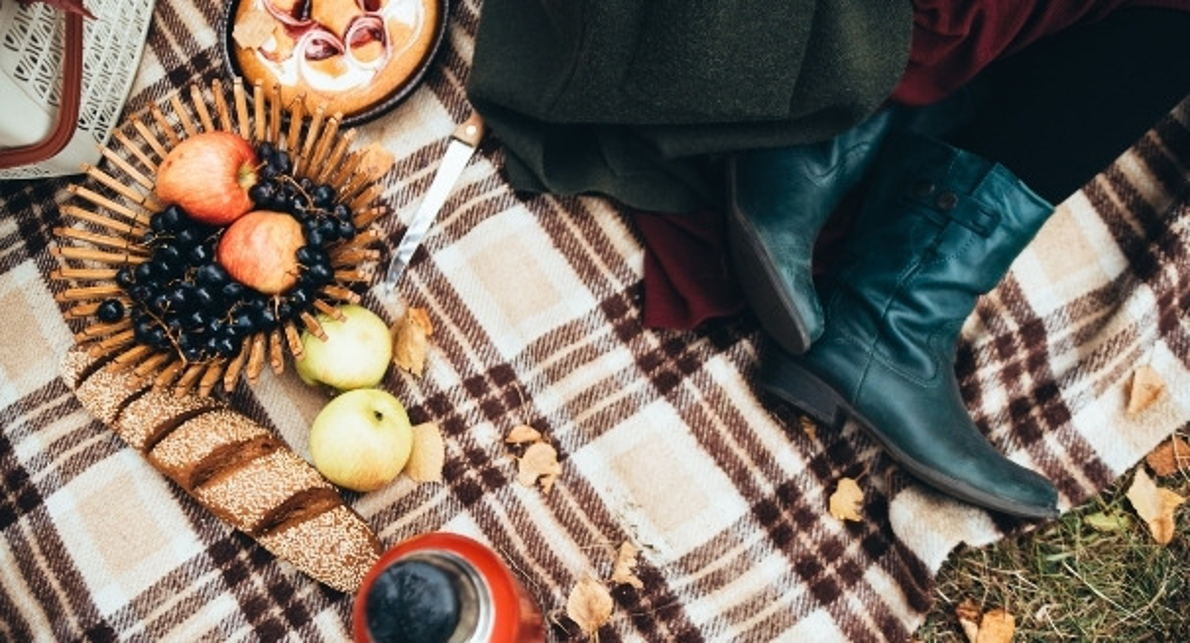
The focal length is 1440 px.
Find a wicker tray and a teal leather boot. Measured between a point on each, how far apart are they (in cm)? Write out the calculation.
Wicker tray: pixel (134, 205), depth ≈ 115.4 cm
Teal leather boot: pixel (921, 317), depth ≈ 108.2 cm
Offset across the image ≈ 62.0 cm
Depth offset = 115.4 - 108.2 = 7.2 cm
Total distance = √(offset across the image² + depth offset²) = √(62.0² + 7.2²) = 62.4 cm
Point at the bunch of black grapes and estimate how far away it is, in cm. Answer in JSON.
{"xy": [207, 288], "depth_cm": 104.5}
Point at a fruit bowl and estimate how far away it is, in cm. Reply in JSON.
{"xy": [205, 264], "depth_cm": 106.1}
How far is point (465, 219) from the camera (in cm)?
115.2
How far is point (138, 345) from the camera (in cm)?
108.5
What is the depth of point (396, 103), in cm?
113.4
